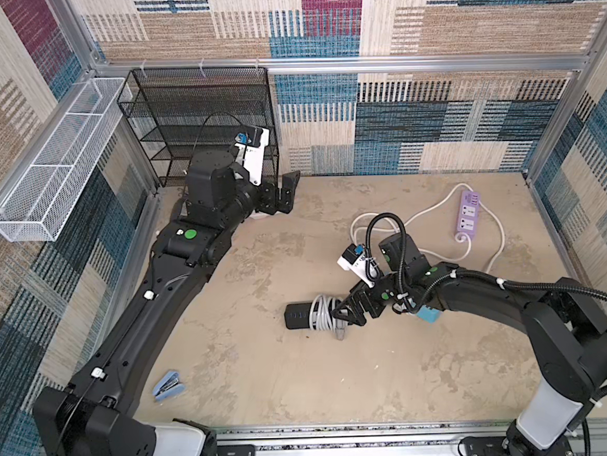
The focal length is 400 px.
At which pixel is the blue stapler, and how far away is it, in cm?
(170, 386), 82.3 cm
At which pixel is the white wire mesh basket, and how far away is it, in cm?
(41, 204), 72.0 cm
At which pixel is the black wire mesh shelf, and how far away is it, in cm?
(179, 116), 110.2 cm
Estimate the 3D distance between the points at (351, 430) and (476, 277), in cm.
43.3
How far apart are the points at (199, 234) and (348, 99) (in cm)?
67.8
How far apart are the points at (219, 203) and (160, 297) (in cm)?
15.0
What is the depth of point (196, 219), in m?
0.56
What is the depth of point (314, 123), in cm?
112.3
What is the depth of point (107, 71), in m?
0.94
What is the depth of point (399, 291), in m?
0.72
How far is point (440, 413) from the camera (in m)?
0.81
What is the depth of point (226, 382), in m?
0.86
